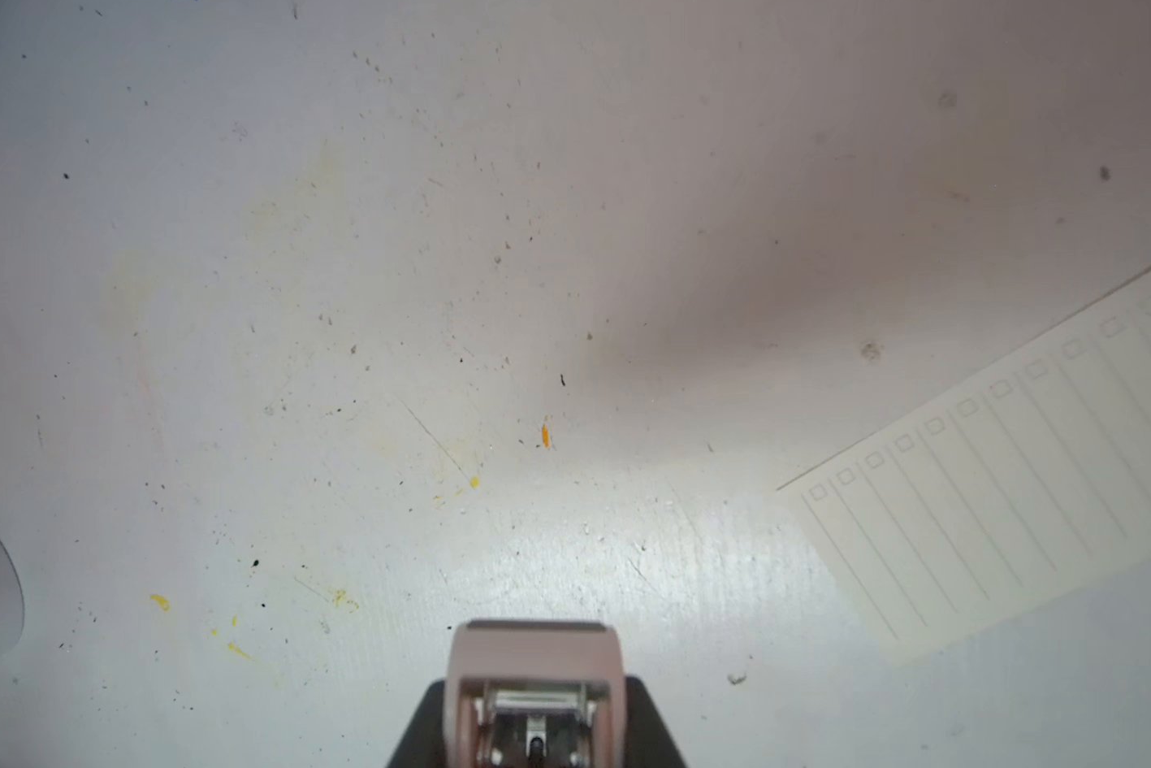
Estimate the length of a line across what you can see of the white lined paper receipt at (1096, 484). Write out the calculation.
Physical size ≈ 7.1 cm
Opposite edges: (1018, 349), (1140, 560)
Size in the image = √((1140 − 1018)² + (560 − 349)²) = 244 px
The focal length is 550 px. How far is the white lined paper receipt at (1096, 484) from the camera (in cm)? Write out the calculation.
Distance = focal length × physical size ÷ size in the image = 550 × 7.1 ÷ 244 = 16.0 cm
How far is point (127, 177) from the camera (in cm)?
26.4
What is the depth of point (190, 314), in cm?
26.4
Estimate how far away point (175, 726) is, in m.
0.314
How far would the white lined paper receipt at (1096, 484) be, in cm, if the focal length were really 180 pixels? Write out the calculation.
Distance = focal length × physical size ÷ size in the image = 180 × 7.1 ÷ 244 = 5.2 cm
